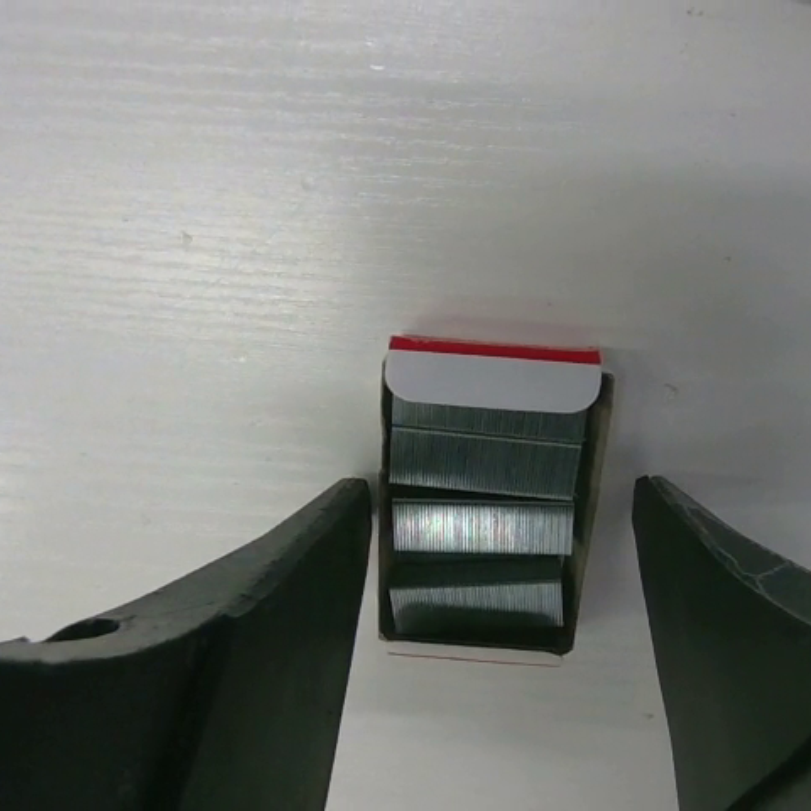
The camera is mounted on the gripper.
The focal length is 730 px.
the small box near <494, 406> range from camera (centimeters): 13.2
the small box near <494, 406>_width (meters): 0.043
